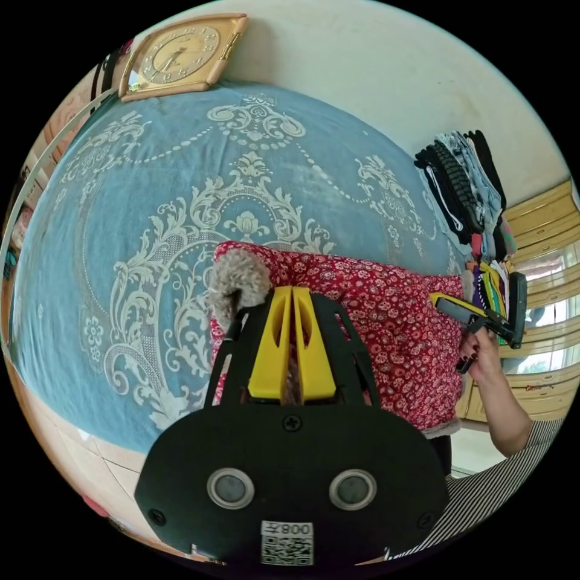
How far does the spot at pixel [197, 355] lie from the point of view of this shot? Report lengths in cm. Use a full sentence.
The distance between the lens and the spot at pixel [197, 355] is 19.9 centimeters.
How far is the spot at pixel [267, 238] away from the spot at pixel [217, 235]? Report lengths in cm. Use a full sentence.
A string stretched from the spot at pixel [267, 238] to the spot at pixel [217, 235] would measure 7.9 centimeters.
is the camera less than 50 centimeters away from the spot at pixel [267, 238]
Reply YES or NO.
YES
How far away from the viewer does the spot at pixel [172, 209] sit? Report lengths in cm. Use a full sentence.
From the lens, the spot at pixel [172, 209] is about 21.3 centimeters away.
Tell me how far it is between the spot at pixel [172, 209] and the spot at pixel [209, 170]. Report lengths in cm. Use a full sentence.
The estimated distance from the spot at pixel [209, 170] to the spot at pixel [172, 209] is 10.8 centimeters.
